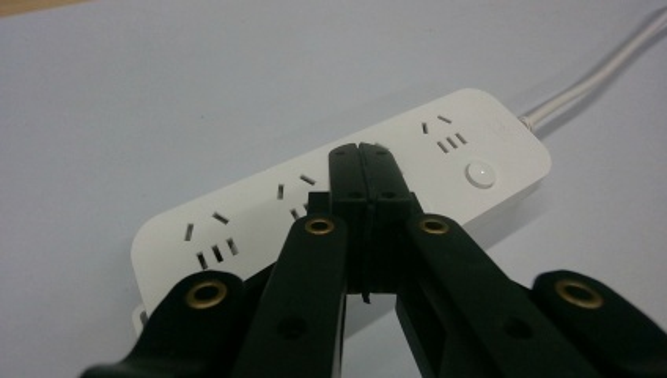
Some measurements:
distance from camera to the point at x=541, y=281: 2.5 in
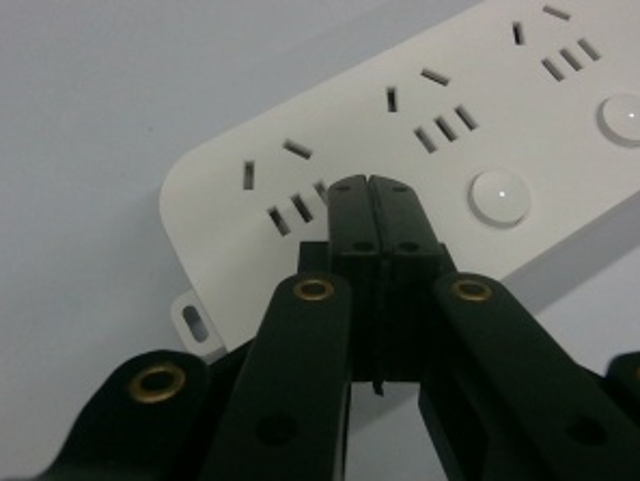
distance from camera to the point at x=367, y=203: 3.7 in
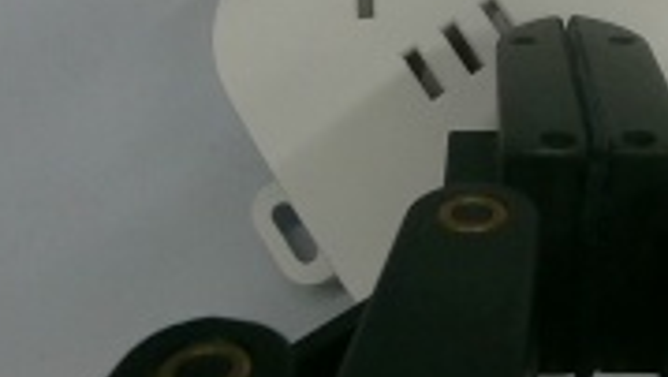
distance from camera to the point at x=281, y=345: 2.7 in
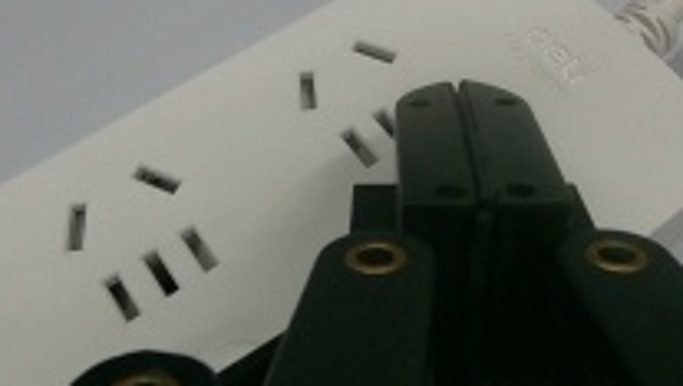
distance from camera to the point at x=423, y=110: 4.0 in
